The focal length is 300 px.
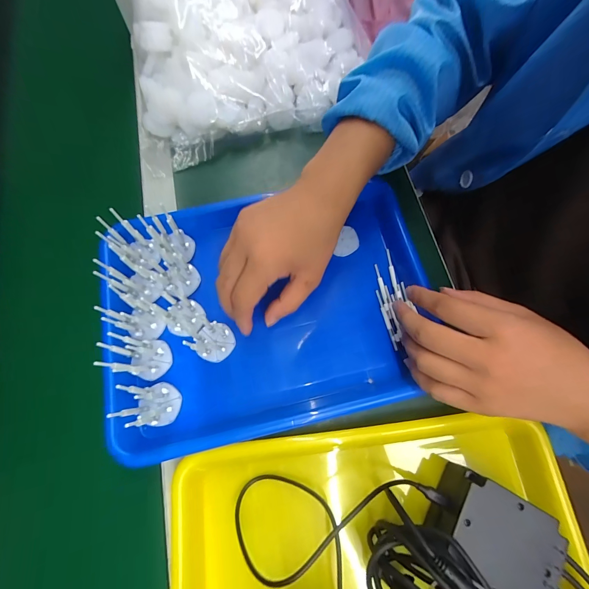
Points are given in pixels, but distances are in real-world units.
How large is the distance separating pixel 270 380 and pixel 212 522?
0.132 metres

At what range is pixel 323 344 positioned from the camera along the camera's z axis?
0.327 meters

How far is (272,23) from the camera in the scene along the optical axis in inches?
15.75

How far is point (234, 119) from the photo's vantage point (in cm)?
37.6

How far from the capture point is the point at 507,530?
0.238m

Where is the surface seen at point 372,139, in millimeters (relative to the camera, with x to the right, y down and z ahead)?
(70, -138, 270)

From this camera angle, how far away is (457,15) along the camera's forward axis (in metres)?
0.262

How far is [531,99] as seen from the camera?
25.5cm

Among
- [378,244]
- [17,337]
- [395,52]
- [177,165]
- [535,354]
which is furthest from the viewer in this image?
[17,337]

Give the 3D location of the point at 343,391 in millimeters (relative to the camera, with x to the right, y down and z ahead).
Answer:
(50, 98, 306)

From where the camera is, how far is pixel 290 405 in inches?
11.77

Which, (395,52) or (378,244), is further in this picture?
(378,244)

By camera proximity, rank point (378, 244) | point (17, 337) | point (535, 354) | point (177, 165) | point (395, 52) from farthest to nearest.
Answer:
point (17, 337) > point (177, 165) > point (378, 244) > point (395, 52) > point (535, 354)

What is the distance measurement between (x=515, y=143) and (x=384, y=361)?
0.792 feet

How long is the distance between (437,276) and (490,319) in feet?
0.645

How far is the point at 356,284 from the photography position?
0.339 m

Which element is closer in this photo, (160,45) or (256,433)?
(256,433)

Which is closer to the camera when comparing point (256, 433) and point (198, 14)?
point (256, 433)

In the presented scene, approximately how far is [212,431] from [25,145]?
0.858m

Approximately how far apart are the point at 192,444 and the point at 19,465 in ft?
1.880

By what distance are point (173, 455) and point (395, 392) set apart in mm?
209

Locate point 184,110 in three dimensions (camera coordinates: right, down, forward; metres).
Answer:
(-0.136, -0.229, 0.375)

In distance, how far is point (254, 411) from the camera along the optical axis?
29.7 centimetres
